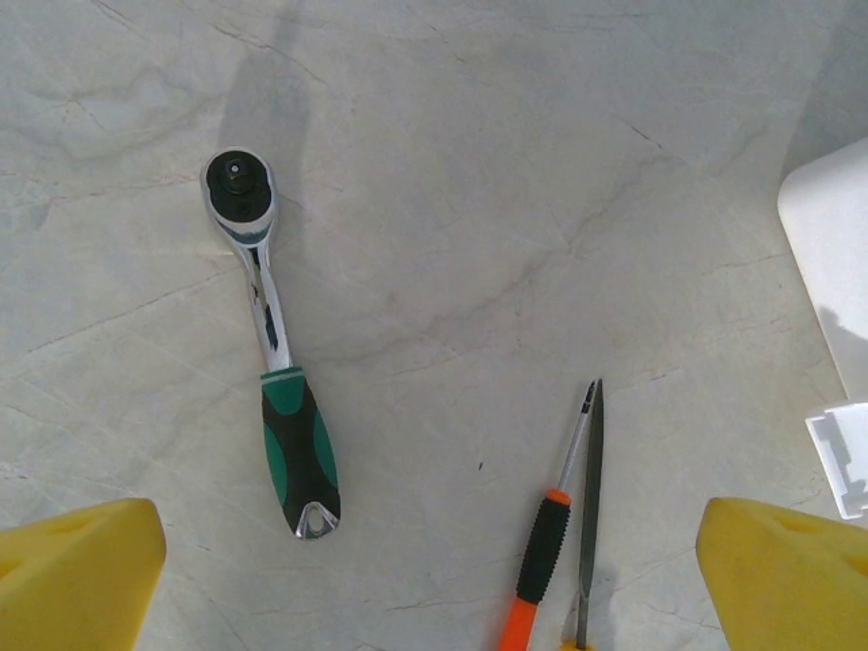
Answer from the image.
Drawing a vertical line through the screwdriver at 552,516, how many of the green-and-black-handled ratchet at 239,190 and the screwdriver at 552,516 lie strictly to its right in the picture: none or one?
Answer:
None.
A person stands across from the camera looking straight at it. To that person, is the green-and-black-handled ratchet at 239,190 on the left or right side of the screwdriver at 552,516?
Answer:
Right.
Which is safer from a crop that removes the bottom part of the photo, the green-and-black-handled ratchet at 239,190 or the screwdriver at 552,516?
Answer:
The green-and-black-handled ratchet.
